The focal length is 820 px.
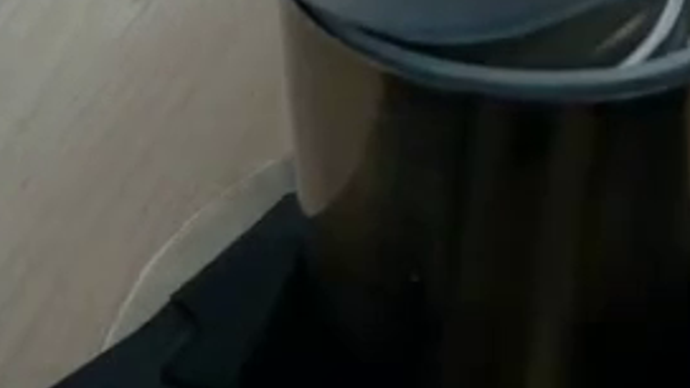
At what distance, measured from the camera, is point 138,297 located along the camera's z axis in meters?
0.137

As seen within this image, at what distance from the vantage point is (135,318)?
134 mm

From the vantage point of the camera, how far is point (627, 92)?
5.7cm

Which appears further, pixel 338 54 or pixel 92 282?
pixel 92 282

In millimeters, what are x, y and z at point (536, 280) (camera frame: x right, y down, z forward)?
(16, 7, 69)

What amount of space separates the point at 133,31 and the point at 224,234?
0.070m

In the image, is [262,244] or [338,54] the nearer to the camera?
[338,54]

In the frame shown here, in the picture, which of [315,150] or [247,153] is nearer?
[315,150]

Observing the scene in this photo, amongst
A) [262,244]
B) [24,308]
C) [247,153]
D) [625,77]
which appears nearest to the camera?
[625,77]

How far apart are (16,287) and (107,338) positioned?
22 millimetres

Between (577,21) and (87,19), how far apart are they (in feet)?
0.520

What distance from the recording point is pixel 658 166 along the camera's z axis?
2.49 inches

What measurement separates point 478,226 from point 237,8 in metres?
0.144

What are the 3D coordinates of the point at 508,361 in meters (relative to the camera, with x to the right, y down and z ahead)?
(0.015, 0.015, 0.077)

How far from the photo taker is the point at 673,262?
0.074 m

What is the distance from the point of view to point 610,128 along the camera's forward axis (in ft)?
0.193

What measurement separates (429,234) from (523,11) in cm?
2.0

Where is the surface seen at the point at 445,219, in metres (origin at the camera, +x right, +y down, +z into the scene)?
(0.008, 0.002, 0.067)

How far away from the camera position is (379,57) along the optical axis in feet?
0.198

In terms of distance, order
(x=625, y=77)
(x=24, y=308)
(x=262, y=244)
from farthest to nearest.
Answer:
(x=24, y=308) → (x=262, y=244) → (x=625, y=77)

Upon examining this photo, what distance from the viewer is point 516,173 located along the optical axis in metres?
0.062

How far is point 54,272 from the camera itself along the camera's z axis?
0.473 feet

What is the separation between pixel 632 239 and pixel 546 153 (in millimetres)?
14
